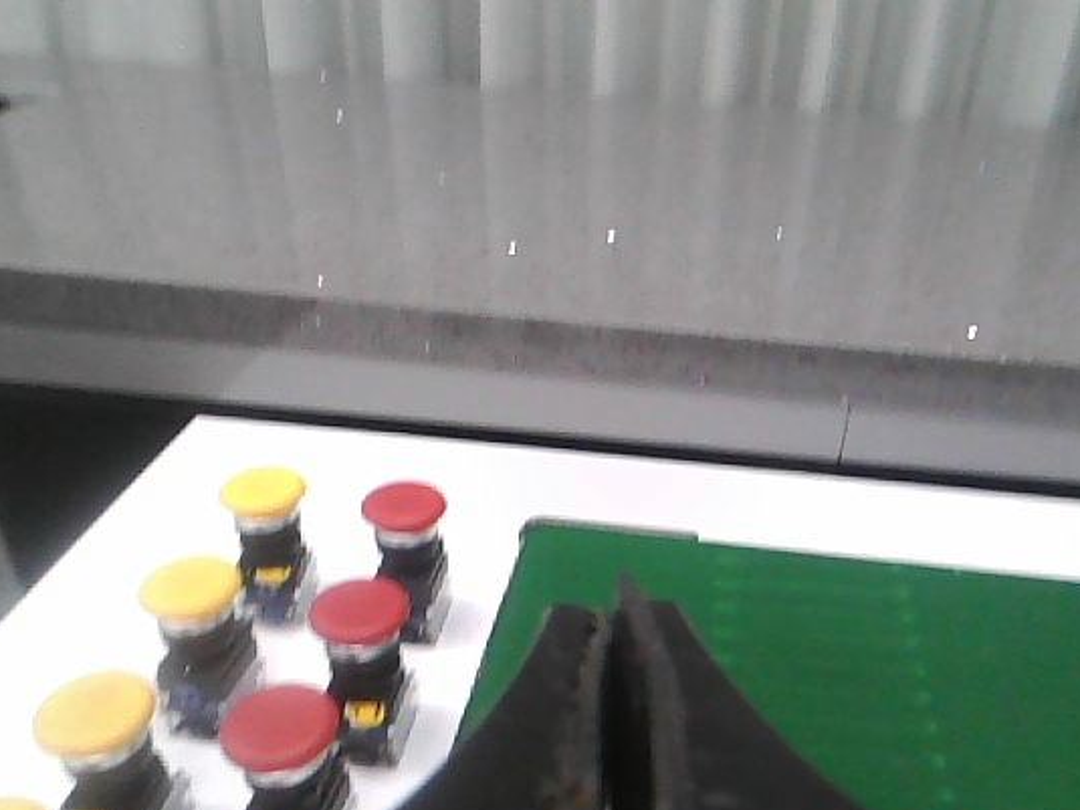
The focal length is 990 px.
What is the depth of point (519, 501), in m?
0.577
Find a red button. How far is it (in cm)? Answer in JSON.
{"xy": [277, 728], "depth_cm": 34.3}
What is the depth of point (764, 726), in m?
0.089
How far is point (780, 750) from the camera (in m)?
0.085
